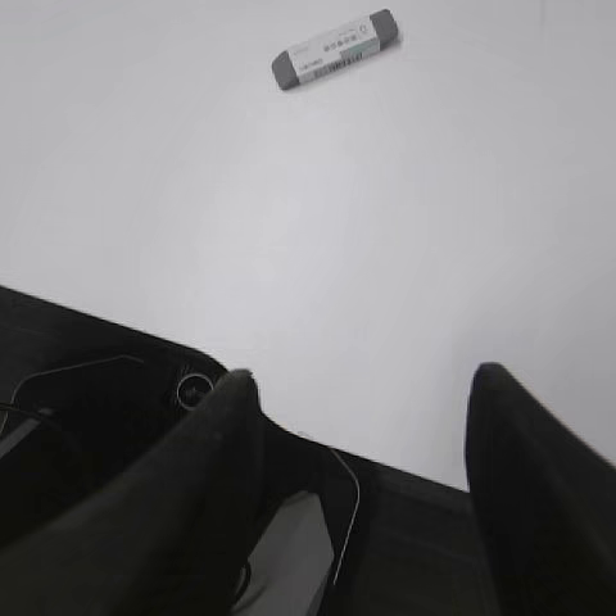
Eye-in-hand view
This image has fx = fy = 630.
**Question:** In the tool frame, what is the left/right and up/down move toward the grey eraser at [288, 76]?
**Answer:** Move 34mm to the left and 38mm up.

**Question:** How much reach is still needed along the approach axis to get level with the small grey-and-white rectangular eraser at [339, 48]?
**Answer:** 225mm from the fingertips.

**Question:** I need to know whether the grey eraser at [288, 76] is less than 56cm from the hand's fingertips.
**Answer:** Yep.

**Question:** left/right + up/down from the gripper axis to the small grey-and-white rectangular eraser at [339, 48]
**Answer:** It's 8mm to the left and 51mm up.

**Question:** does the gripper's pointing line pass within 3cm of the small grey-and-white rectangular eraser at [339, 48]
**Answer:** Nope.

